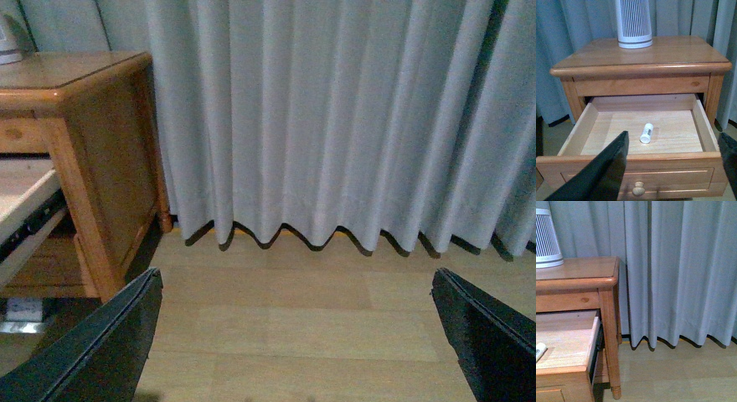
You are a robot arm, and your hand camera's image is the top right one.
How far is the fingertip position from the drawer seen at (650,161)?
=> 217 mm
